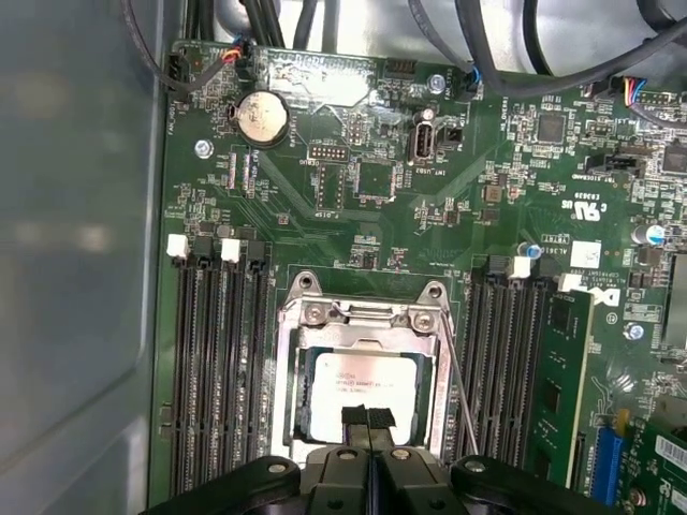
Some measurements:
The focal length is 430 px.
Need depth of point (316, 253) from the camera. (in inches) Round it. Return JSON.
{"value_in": 7}
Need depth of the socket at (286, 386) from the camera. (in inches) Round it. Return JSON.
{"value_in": 7}
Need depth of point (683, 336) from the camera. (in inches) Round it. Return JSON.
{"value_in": 7}
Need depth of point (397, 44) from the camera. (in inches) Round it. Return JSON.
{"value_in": 8}
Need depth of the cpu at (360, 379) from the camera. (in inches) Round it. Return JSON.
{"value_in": 7}
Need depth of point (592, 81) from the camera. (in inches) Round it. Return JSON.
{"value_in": 7}
